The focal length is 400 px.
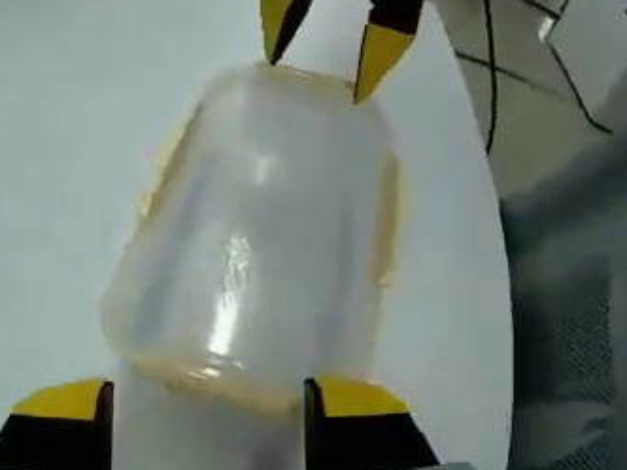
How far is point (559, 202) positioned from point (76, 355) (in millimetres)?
348

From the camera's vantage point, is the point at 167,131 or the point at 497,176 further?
the point at 497,176

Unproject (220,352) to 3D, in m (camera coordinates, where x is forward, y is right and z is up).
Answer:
(0.208, -0.049, -0.064)

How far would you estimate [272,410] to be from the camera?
0.200m

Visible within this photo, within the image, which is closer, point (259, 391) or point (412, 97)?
point (259, 391)

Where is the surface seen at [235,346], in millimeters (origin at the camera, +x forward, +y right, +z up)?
(211, -41, -62)

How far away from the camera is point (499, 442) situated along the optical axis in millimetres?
217

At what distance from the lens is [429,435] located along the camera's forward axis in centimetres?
21.2

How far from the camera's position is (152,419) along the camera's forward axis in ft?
0.596

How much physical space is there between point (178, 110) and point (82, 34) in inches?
6.01

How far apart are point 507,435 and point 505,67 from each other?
227.8 centimetres

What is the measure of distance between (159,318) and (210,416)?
0.203ft

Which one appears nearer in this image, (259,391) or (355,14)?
(259,391)

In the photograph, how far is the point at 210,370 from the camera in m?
0.202

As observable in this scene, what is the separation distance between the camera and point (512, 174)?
1561 millimetres

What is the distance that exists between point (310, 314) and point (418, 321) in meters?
0.070

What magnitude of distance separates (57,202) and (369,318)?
0.695ft

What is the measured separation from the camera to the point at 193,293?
219 mm

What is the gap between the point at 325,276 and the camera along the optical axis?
24.4 cm

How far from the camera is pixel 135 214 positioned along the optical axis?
232 mm

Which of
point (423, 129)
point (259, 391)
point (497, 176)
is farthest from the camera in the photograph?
point (497, 176)

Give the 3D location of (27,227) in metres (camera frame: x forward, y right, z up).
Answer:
(0.209, -0.181, 0.001)

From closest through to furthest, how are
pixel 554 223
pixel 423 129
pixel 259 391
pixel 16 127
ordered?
pixel 259 391, pixel 16 127, pixel 554 223, pixel 423 129
